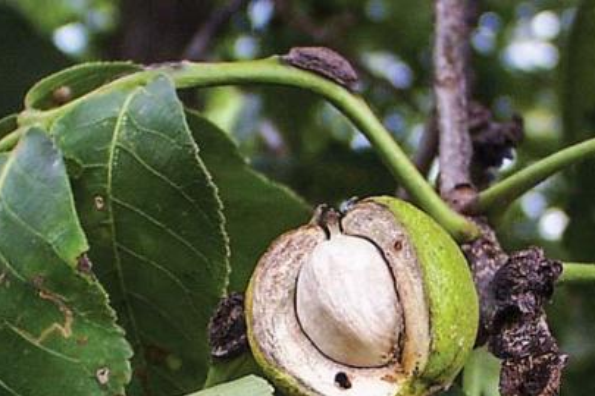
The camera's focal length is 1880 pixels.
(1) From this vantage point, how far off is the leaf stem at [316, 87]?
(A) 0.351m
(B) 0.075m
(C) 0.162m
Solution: A
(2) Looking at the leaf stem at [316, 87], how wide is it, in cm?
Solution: 0.3cm.
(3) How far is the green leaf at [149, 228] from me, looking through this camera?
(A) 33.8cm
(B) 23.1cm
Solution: A
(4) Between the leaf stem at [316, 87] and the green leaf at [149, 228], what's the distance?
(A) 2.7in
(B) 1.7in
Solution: B
